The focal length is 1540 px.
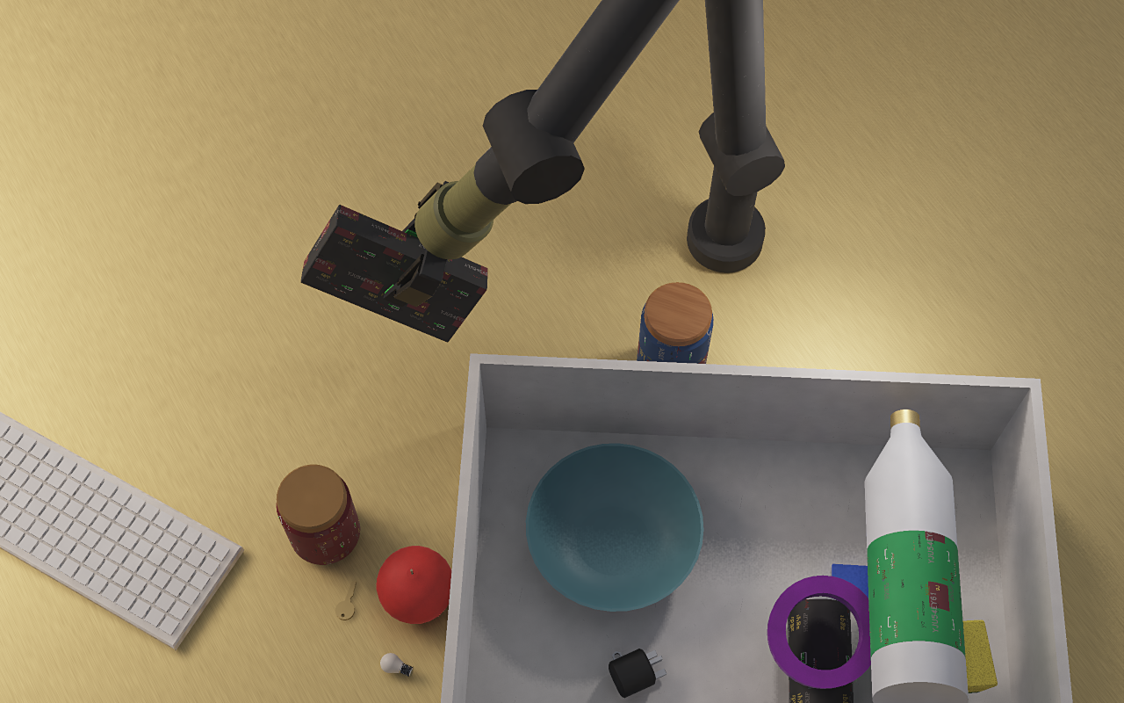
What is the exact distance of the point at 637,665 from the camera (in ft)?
5.285

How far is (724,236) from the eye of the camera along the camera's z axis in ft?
5.996

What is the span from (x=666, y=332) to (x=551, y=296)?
0.764ft

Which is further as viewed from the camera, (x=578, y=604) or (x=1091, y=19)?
(x=1091, y=19)

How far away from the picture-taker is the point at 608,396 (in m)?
1.682

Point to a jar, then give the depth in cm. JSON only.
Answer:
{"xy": [318, 514], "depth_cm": 160.8}

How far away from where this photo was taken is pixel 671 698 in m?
1.633

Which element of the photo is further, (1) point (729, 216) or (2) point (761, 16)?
(1) point (729, 216)

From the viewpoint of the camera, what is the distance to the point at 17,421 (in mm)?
1766

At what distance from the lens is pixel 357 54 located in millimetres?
2015

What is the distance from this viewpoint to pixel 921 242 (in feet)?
6.192

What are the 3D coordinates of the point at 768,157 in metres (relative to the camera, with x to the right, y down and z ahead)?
(0.224, -0.210, 1.668)

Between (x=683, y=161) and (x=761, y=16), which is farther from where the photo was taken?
(x=683, y=161)

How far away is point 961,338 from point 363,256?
2.352 ft

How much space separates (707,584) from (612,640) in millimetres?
122

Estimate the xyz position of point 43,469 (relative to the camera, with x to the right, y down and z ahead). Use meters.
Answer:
(-0.584, 0.133, 1.734)

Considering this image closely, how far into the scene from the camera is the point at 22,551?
5.558 ft

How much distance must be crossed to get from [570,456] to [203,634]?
0.442 metres
